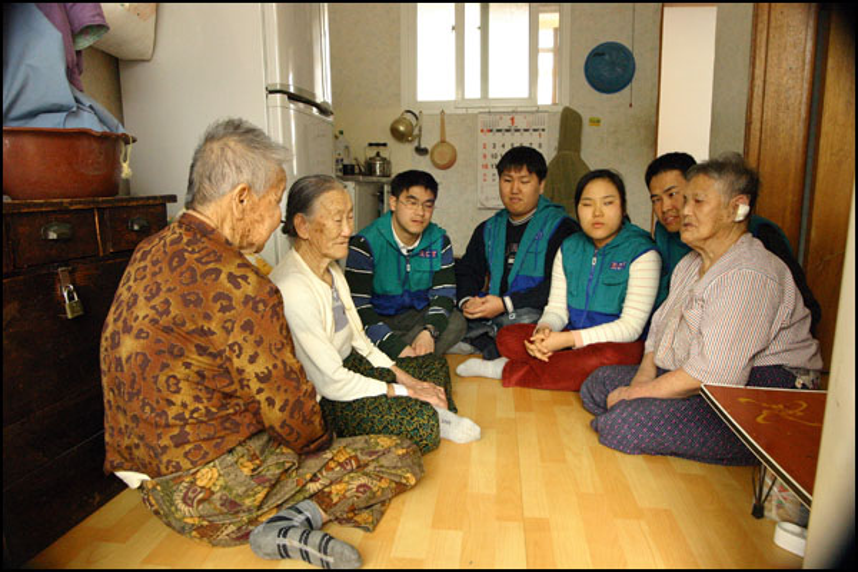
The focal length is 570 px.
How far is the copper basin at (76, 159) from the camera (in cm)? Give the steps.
Endpoints: (2, 162), (123, 165)
Actual size ≈ 31.7 cm
Apparent size = √((123 − 2)² + (165 − 162)²) = 121 px
Depth = focal length × actual size ÷ apparent size = 570 × 31.7 ÷ 121 = 149.3 cm
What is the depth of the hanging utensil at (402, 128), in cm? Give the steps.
Endpoints: (406, 109), (406, 143)
Actual size ≈ 33.2 cm
Apparent size = 143 − 109 = 34 px
Depth = focal length × actual size ÷ apparent size = 570 × 33.2 ÷ 34 = 556.6 cm
